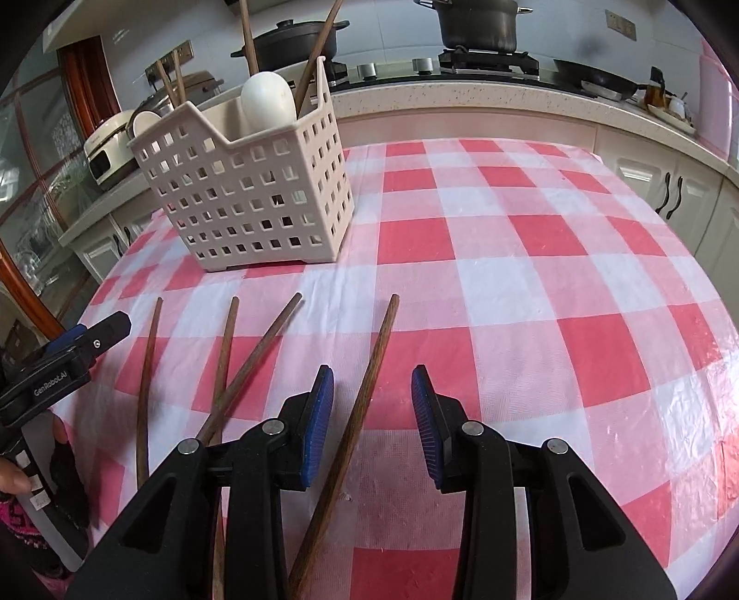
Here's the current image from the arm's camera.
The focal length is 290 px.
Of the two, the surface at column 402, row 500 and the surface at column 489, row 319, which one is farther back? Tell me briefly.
It would be the surface at column 489, row 319.
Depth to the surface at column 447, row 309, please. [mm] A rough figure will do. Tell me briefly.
It's roughly 166 mm from the lens.
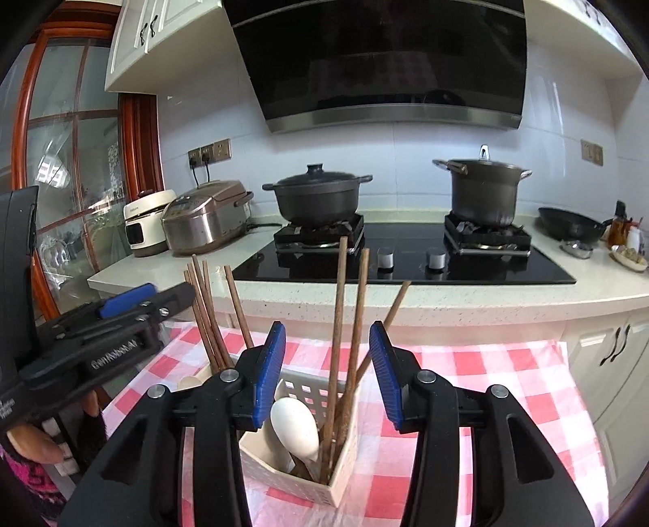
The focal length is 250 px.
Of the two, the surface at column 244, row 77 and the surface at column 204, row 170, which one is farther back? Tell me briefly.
It would be the surface at column 204, row 170.
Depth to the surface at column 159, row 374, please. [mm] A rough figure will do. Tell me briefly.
It's roughly 383 mm from the lens.
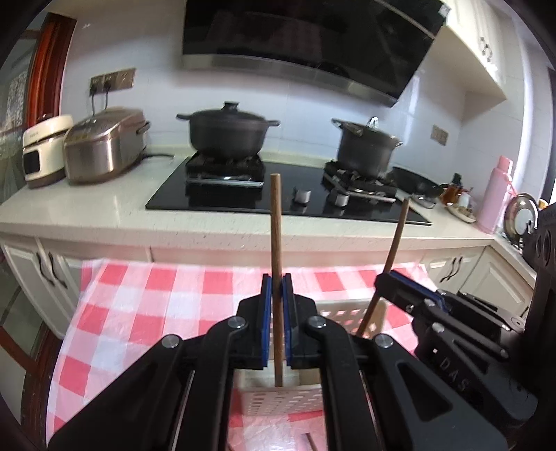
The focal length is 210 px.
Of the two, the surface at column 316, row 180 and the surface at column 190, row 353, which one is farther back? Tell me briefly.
It would be the surface at column 316, row 180.
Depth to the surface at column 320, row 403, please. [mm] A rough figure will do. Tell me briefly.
It's roughly 167 mm from the lens.
